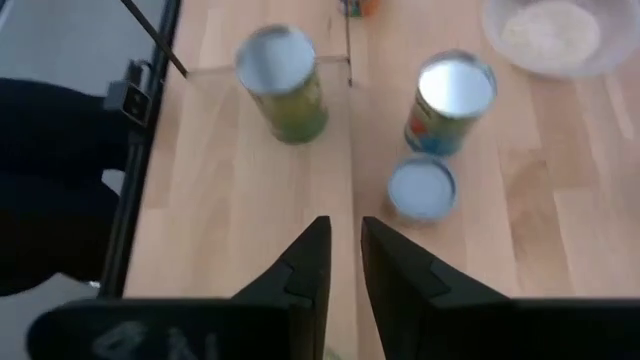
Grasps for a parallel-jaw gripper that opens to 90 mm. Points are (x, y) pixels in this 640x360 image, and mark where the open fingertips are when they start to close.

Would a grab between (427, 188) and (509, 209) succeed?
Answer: No

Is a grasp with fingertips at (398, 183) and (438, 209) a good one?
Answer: No

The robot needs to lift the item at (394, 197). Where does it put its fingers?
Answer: [[380, 177], [457, 216]]

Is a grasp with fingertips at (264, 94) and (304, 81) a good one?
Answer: No

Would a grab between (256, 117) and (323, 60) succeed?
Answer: Yes

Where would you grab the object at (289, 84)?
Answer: [[236, 97], [328, 63]]

